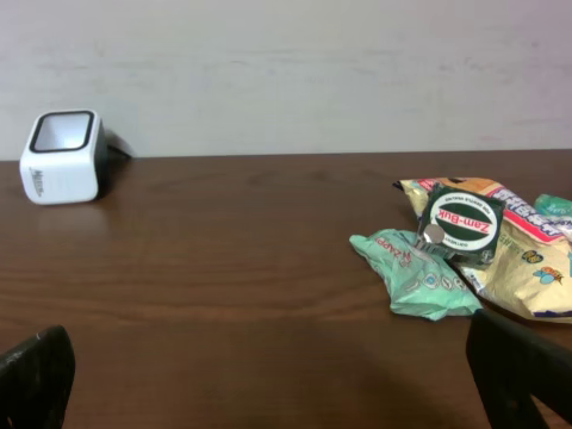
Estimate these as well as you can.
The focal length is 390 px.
How much farther than the round green-and-white tin seen at (462, 223) is the spot at (29, 149) from the camera in meters?
0.104 meters
How much distance lies between the teal packet seen at (415, 274) and the round green-and-white tin seen at (462, 223), point to point in meters?
0.067 meters
Would the teal packet seen at (415, 274) be farther from the viewpoint than the scanner seen at (62, 157)?
No
How far away from the viewer does the spot at (101, 349) sit in meters?
0.291 meters
What is the distance between the camera and the spot at (571, 290) in meters?
0.286 meters
Between the spot at (327, 257) and the spot at (5, 101), which is at greater depth?
The spot at (5, 101)
Taking depth into account, what's the distance between the scanner seen at (62, 157) and the spot at (571, 290) in meters?
0.517 meters
